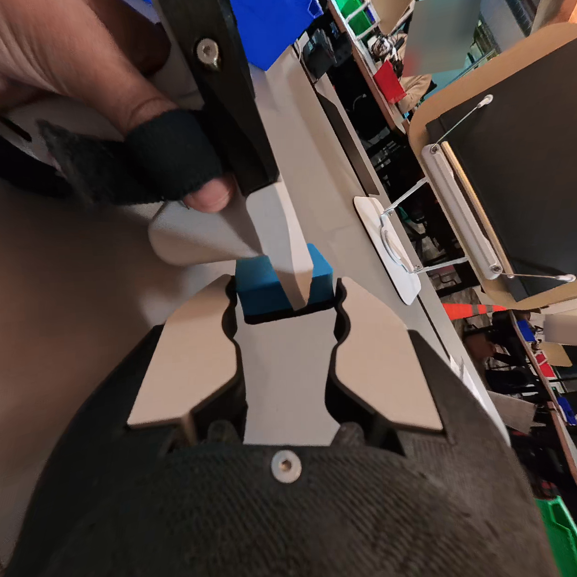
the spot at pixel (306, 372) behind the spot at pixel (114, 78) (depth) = 14.2 cm
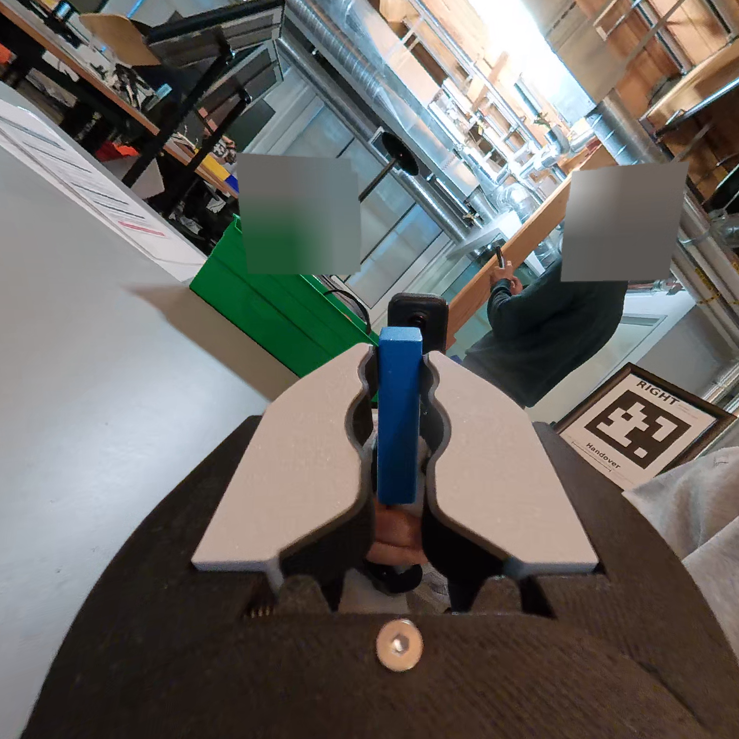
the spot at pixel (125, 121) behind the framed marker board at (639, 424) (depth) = 167.8 cm
